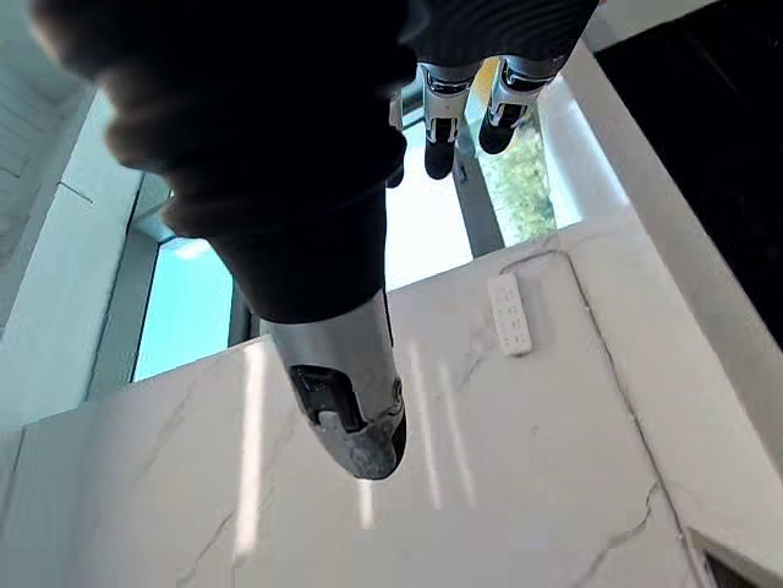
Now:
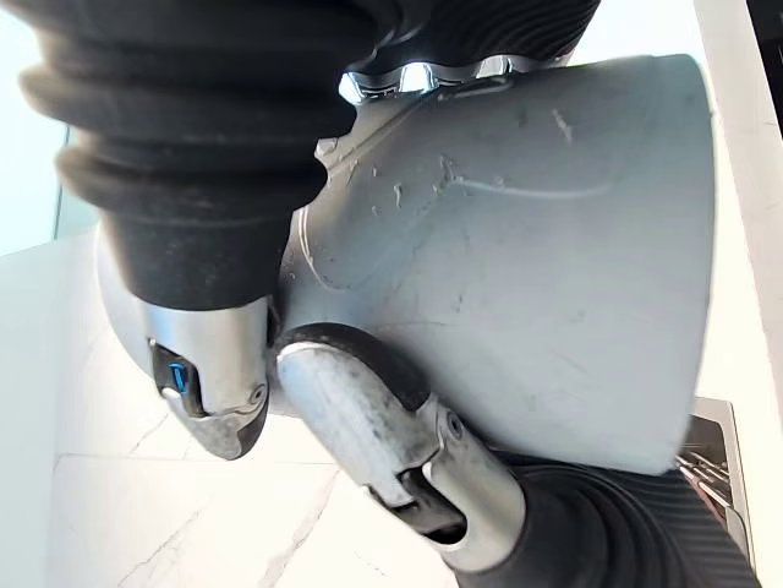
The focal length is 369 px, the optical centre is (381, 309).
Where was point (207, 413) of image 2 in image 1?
moved
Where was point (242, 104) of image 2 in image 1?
on the gripper
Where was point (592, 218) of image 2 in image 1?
out of view
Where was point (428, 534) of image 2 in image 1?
moved
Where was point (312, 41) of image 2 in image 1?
on the gripper
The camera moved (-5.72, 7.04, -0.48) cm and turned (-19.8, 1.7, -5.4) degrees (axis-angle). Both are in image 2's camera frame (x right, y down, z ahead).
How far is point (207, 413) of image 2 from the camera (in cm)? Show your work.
Same point in image 1: it moved, so can't triangulate
Depth ~ 7.8 cm
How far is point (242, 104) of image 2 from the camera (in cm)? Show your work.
Same point in image 1: it moves with the camera, so can't triangulate
Depth ~ 4.8 cm
